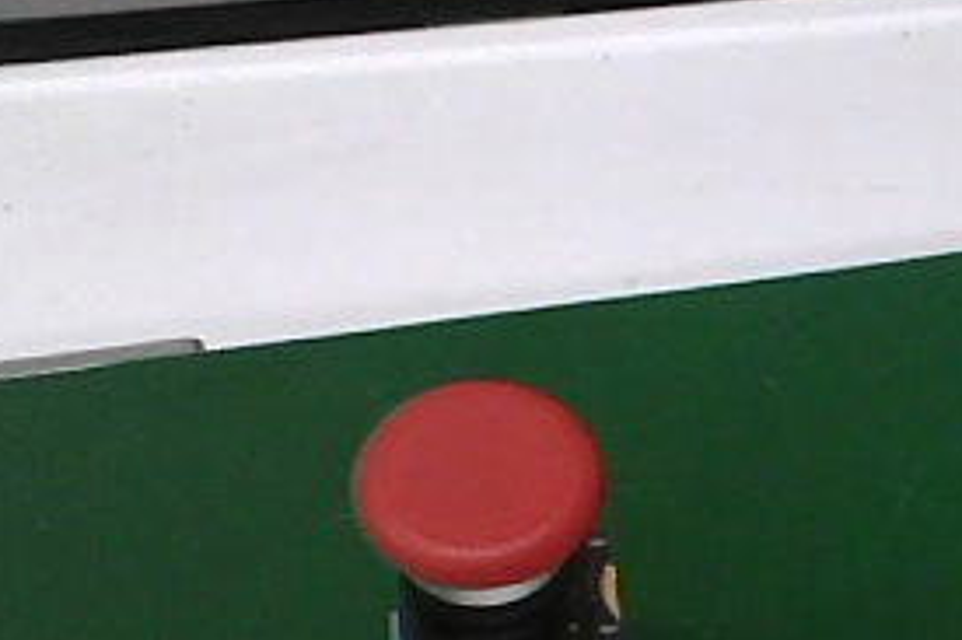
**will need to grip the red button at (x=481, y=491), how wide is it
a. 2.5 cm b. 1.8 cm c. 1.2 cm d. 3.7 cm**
d. 3.7 cm

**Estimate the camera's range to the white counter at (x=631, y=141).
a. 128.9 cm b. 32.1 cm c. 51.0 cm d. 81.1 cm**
c. 51.0 cm

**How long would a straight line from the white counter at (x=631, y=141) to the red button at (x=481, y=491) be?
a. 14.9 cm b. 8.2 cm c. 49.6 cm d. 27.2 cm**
d. 27.2 cm

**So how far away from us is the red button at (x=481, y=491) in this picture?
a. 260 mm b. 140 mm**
a. 260 mm

